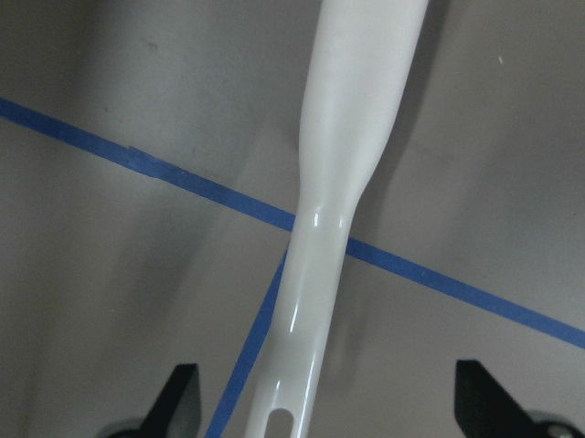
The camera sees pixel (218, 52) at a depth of 21.0 centimeters.
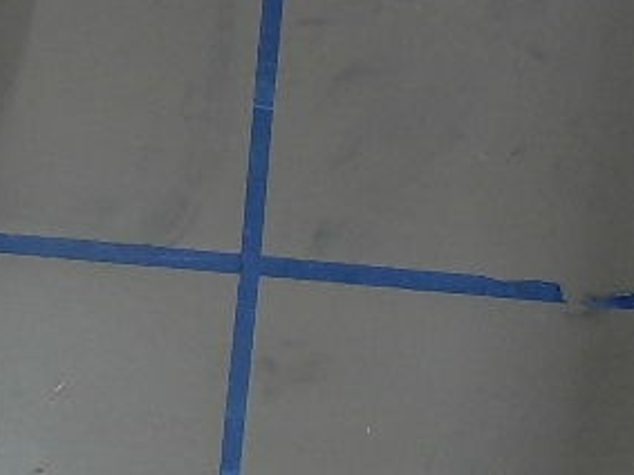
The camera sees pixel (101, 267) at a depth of 50.0 centimeters.
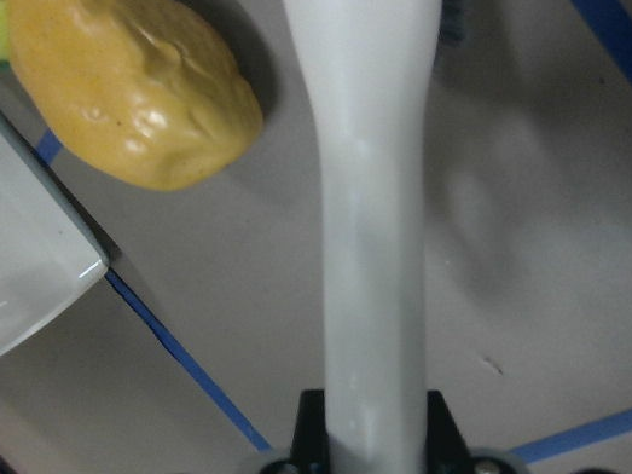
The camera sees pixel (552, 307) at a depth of 20.4 centimeters.
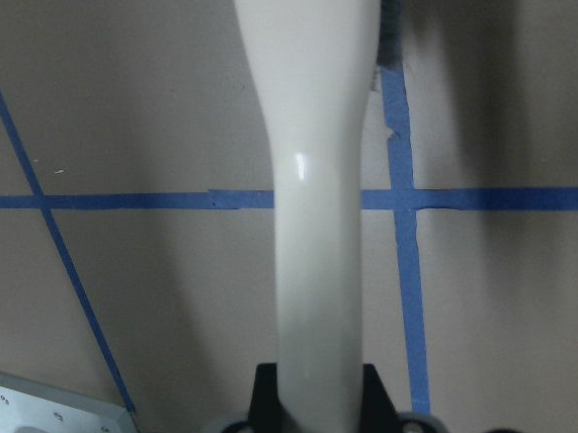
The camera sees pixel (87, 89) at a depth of 24.9 centimeters.
